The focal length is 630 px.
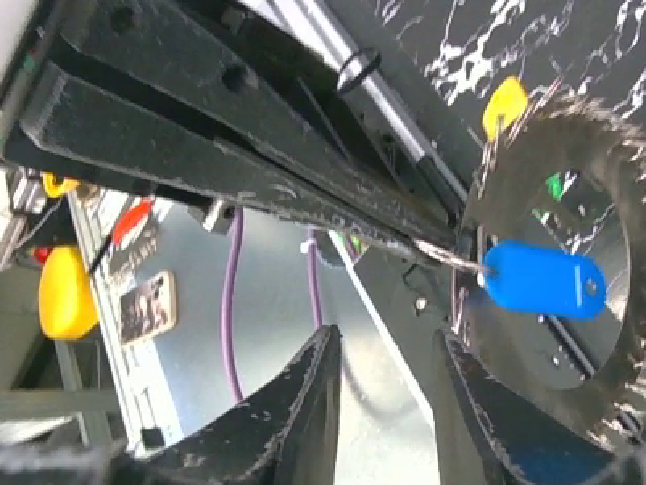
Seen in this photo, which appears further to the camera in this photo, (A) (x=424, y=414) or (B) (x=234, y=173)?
(A) (x=424, y=414)

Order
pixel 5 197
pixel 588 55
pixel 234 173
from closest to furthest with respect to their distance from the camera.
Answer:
1. pixel 234 173
2. pixel 588 55
3. pixel 5 197

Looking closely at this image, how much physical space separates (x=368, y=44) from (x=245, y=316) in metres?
0.31

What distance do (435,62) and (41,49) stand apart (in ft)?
1.36

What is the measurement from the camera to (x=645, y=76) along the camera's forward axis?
1.286 feet

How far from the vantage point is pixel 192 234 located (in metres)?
0.81

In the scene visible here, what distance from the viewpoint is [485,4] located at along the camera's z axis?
1.642 feet

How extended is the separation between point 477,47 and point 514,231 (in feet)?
1.12

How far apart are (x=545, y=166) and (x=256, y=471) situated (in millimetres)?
167

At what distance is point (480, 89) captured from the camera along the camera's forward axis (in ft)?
1.62

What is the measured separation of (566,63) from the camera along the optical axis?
17.22 inches

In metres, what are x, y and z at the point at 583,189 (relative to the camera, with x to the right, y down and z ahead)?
(0.179, -0.037, 0.416)

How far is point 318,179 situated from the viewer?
0.617ft

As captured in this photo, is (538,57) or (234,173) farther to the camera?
(538,57)

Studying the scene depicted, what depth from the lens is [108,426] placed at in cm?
243.4

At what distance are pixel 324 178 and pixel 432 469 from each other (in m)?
0.36

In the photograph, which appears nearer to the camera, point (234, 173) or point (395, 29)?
point (234, 173)

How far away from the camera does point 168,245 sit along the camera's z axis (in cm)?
85.1

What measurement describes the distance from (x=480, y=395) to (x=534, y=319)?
1.179ft

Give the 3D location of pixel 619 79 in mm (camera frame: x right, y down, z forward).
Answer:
(199, -110, 405)

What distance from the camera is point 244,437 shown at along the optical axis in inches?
3.29

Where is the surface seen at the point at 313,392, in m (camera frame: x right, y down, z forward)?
(-0.001, 0.024, 0.102)

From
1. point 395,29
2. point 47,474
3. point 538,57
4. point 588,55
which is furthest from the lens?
point 395,29
